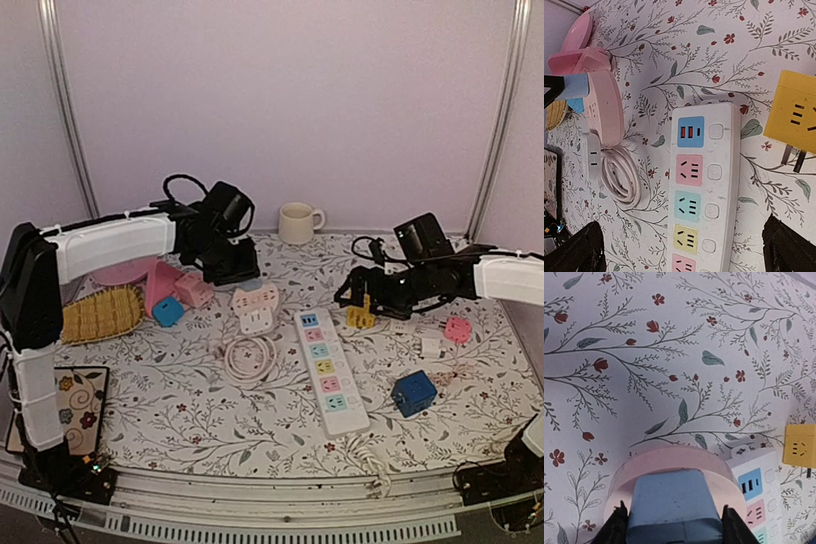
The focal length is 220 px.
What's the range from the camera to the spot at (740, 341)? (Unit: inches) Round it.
11
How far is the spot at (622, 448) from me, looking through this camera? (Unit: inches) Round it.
8
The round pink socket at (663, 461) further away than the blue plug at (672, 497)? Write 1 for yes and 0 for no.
1
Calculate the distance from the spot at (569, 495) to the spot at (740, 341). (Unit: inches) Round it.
11
